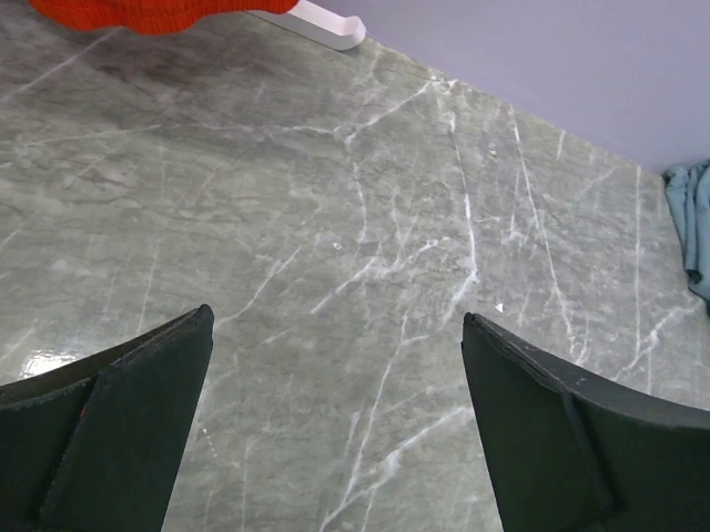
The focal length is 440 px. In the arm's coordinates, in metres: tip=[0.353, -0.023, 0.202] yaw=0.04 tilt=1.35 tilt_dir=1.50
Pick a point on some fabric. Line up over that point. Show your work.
Fabric: pixel (151, 17)
Where the gripper would land: (237, 396)
Offset right in the image ≈ -0.098 m
Offset up in the image ≈ 0.204 m
Image right, in the arm's axes = (cos(yaw), sin(yaw)) = (cos(0.04), sin(0.04)) = (0.999, 0.040)
Image up, in the arm's axes = (-sin(yaw), cos(yaw)) = (-0.040, 0.999)
Move = offset right × image right + offset up × image up = -0.098 × (0.999, 0.040) + 0.204 × (-0.040, 0.999) = (-0.106, 0.200) m
Goal = tip + move = (0.353, -0.023) + (-0.106, 0.200) = (0.247, 0.177) m
Distance to move = √((-0.106)² + 0.200²) = 0.226 m
Lined up before the move (within 0.02 m)? 0.226 ≥ 0.02, so no
